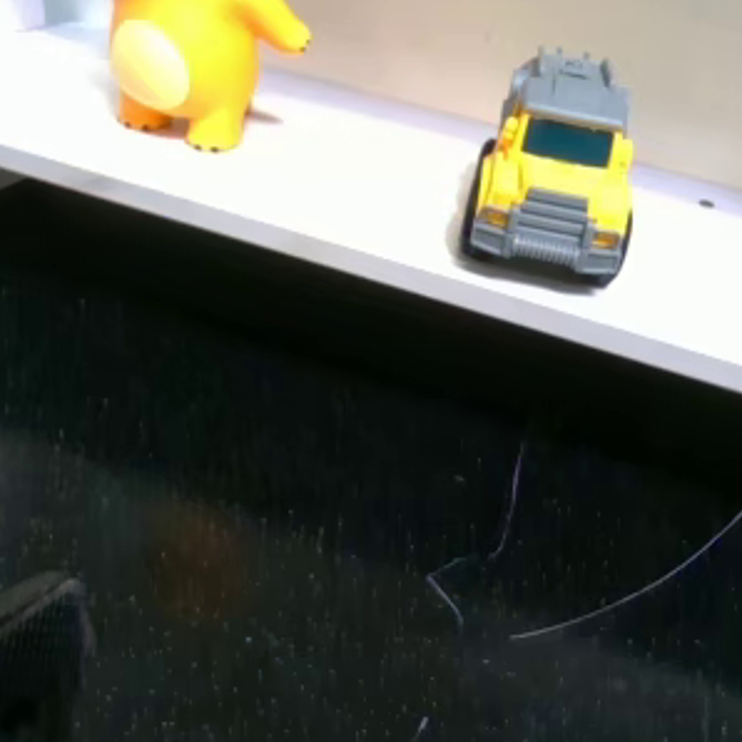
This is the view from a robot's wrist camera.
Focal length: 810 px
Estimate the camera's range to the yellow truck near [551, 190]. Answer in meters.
0.287 m from the camera.

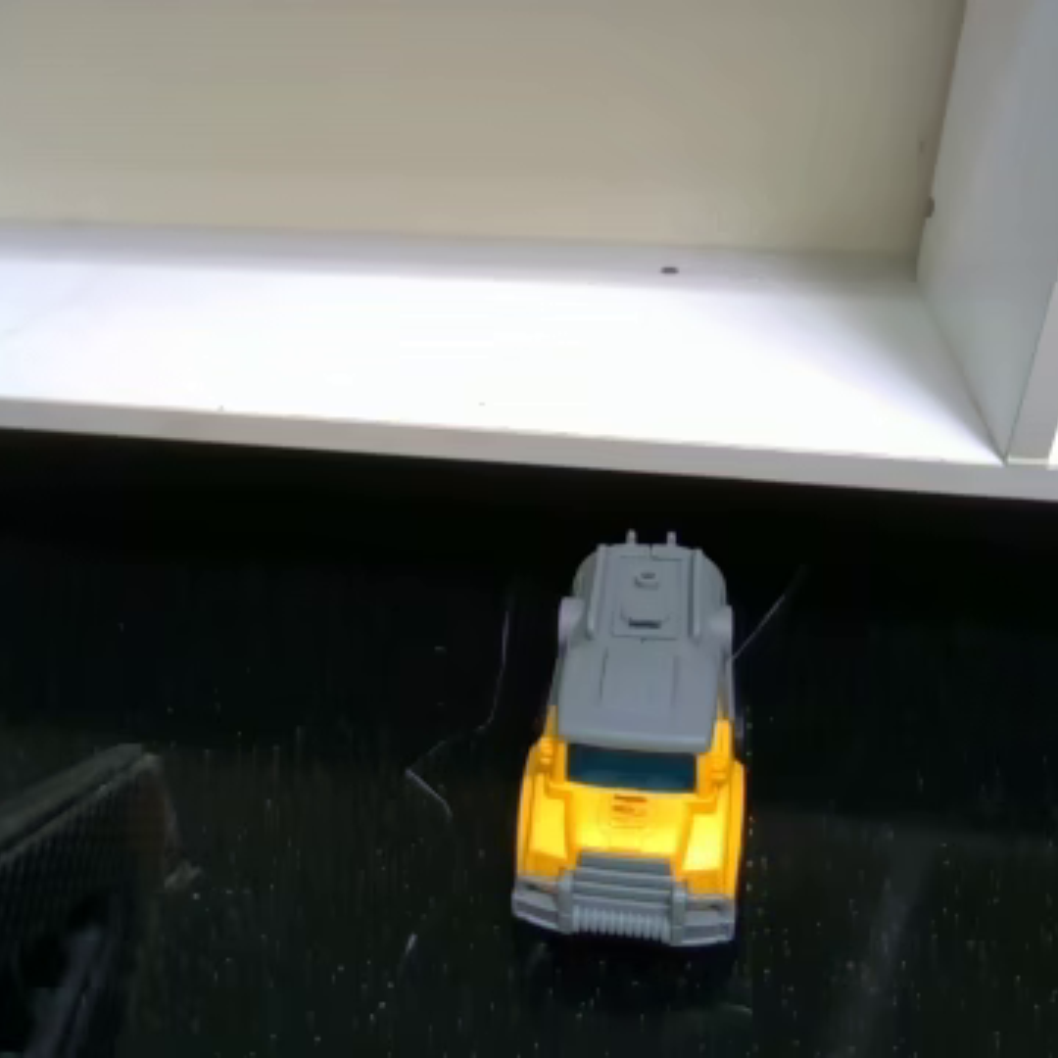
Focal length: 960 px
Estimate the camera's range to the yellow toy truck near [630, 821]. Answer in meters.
0.234 m from the camera.

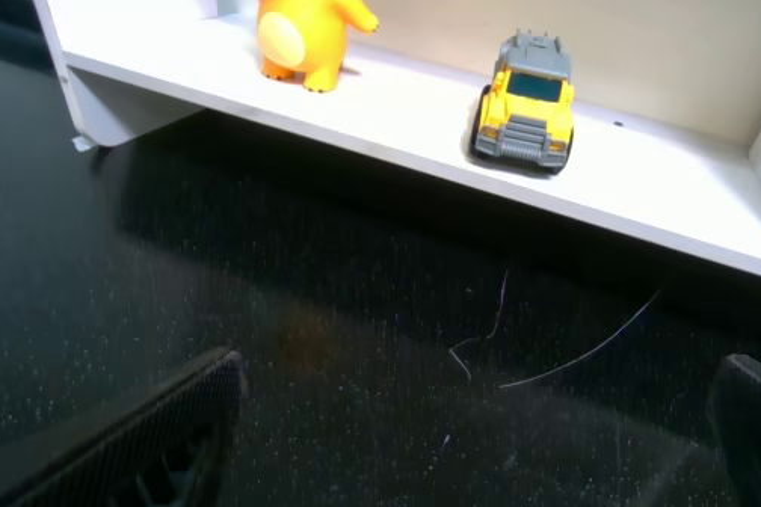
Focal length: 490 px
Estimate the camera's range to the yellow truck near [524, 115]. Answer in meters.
0.287 m from the camera.

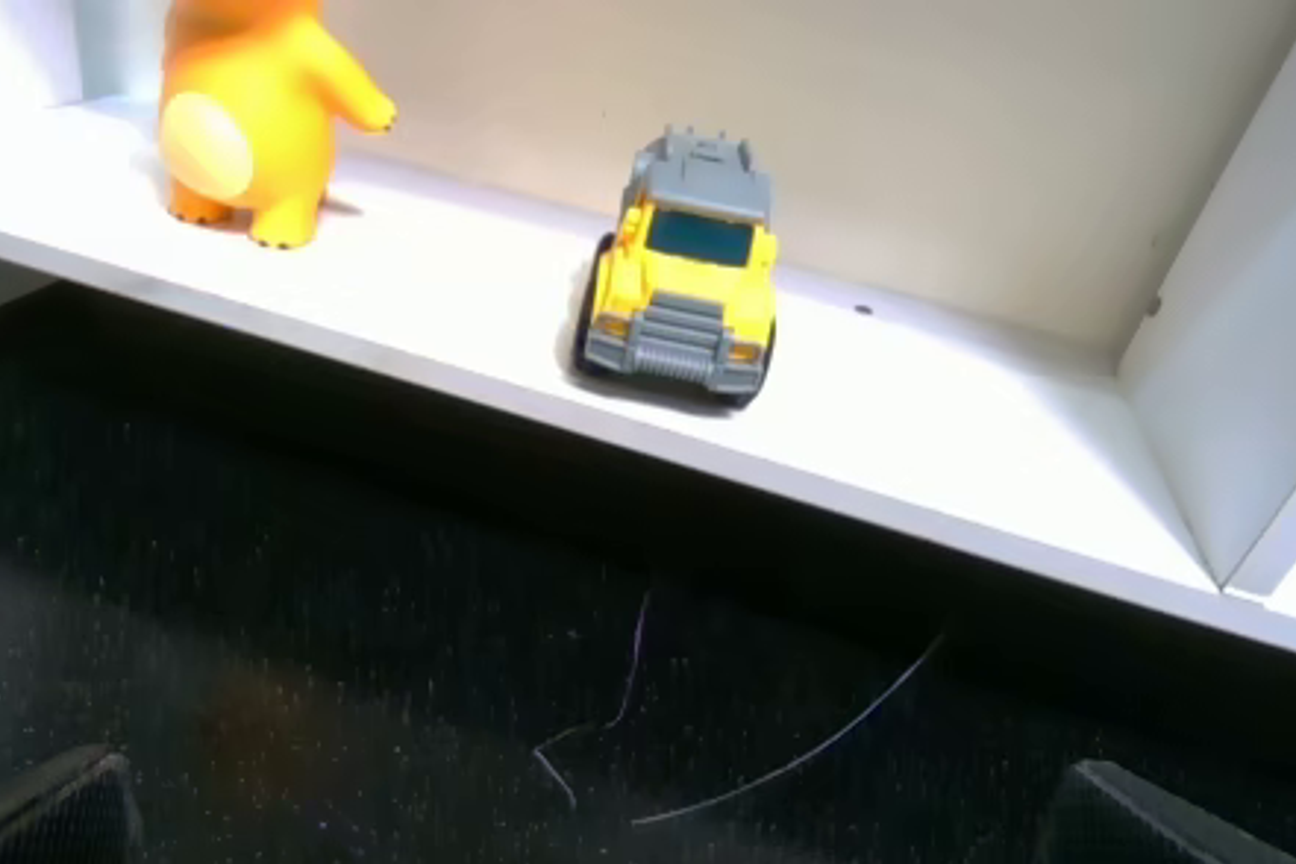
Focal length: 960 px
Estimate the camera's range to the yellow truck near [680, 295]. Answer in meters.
0.287 m from the camera.

